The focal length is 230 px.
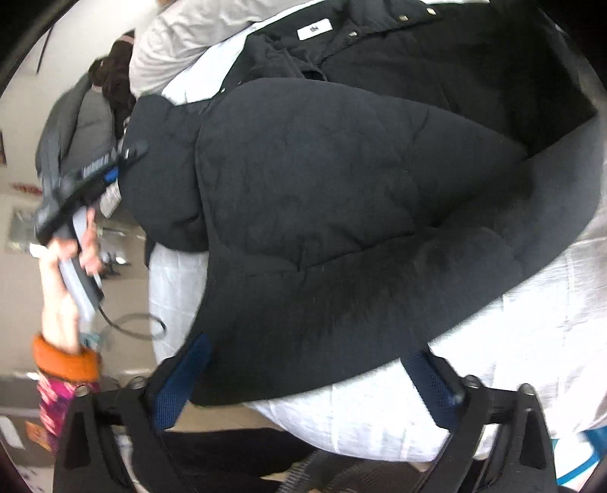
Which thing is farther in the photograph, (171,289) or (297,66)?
(171,289)

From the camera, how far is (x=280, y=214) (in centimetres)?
16.1

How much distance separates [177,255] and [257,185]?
22.3 centimetres

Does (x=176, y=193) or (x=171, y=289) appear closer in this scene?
(x=176, y=193)

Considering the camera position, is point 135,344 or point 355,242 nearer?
point 355,242

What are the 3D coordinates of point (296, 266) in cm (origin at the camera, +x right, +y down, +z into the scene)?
(-0.7, 0.1, 15.9)

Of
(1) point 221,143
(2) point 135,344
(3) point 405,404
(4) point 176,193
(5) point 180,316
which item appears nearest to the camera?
(3) point 405,404

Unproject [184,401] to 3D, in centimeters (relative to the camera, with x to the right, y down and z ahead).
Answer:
(-5.0, 5.6, 7.5)

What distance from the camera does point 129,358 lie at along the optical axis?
106.1 cm

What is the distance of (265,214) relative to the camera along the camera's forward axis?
166mm

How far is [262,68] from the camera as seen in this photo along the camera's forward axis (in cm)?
23.1

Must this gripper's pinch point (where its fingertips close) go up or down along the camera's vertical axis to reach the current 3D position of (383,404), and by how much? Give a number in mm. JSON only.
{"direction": "down", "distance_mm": 75}

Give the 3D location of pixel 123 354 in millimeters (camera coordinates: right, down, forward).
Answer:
(-1119, 548, 1041)

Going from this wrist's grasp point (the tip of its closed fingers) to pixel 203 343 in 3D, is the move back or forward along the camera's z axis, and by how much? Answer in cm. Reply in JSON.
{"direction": "back", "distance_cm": 2.7}

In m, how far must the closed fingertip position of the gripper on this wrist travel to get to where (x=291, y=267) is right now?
0.048

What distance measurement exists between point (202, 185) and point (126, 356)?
4.813 ft

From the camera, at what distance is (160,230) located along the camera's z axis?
10.34 inches

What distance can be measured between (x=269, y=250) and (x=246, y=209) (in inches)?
1.47

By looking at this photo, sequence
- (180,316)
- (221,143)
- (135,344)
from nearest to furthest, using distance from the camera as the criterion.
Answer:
(221,143), (180,316), (135,344)

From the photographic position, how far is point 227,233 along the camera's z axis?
18.3cm

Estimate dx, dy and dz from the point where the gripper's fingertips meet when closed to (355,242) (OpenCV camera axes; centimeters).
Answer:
(2.9, -5.1, 1.3)

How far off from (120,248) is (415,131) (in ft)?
5.444

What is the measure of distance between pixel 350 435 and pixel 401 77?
0.333 meters

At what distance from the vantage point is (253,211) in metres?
0.170

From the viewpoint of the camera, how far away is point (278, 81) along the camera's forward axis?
0.166m

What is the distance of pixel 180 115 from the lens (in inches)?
9.36

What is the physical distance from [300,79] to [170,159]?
18.3 centimetres
